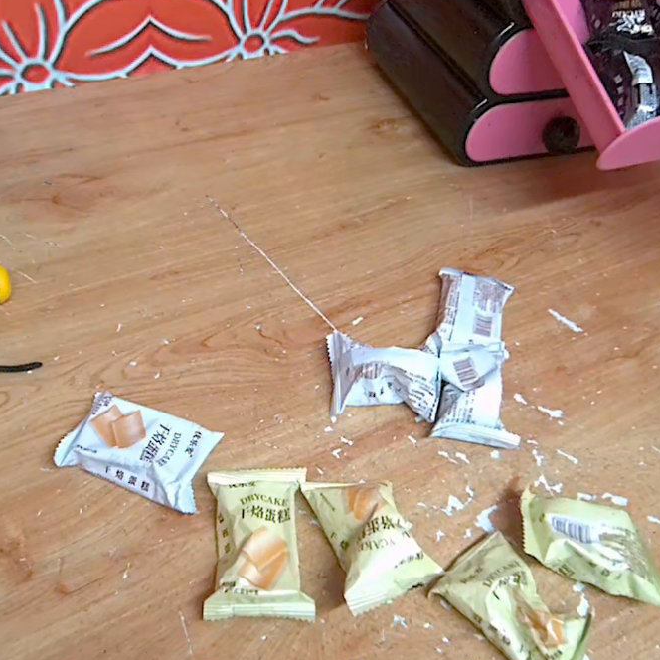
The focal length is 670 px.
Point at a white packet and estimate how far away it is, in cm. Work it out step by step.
Location: (147, 450)
Opposite edges: (78, 427), (197, 471)
Apparent span = √((197 − 78)² + (471 − 427)²) = 127 px
Actual span ≈ 7.1 cm
Distance from the camera = focal length × actual span ÷ apparent span = 670 × 7.1 ÷ 127 = 37.5 cm
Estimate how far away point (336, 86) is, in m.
0.662
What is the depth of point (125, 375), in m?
0.418
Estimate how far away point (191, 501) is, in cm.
35.8
